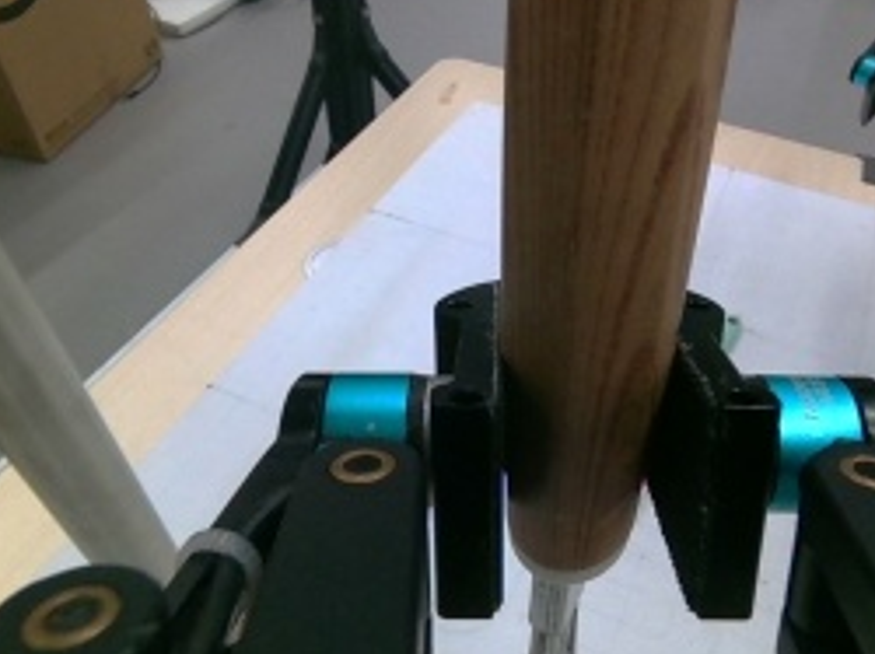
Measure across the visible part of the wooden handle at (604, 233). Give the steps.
True size ≈ 1.9 cm
Opposite edges: (506, 229), (695, 237)
Size in pixels = √((695 − 506)² + (237 − 229)²) = 189 px
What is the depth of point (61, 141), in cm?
171.7
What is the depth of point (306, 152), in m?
1.700
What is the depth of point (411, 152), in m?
0.699
